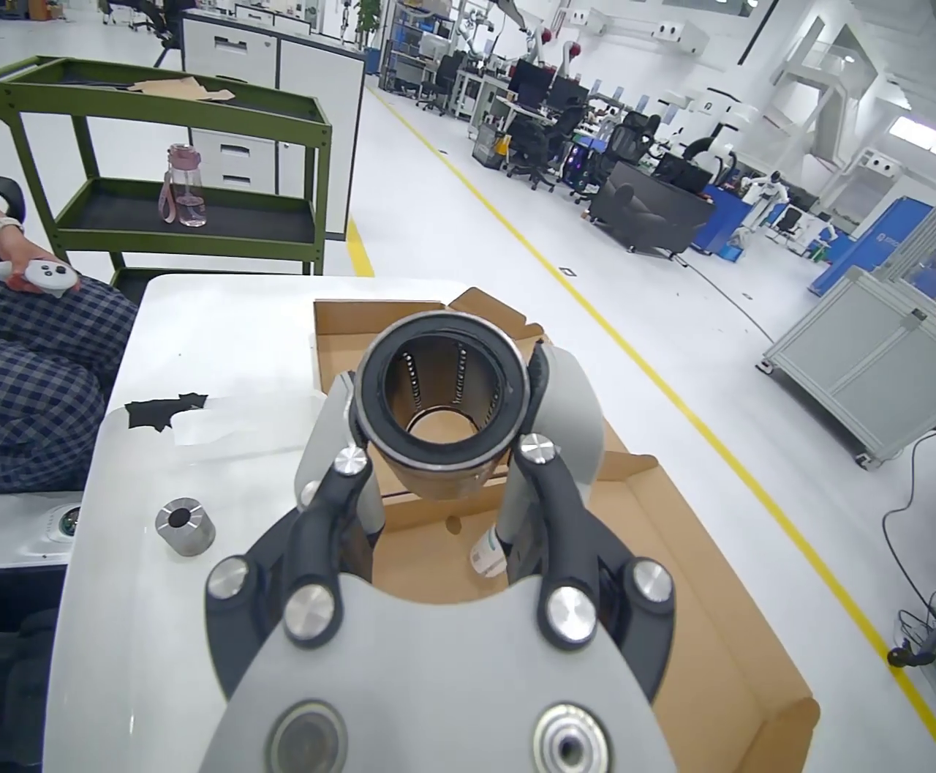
Of the bottle located at <489, 558> and the bearing located at <439, 469>, the shallower in depth is the bearing.
To fit around the bearing located at <439, 469>, the fingers should spread 2.1 inches.
As the crow flies, the bottle located at <489, 558> to the bearing located at <439, 469> is 12.1 inches.
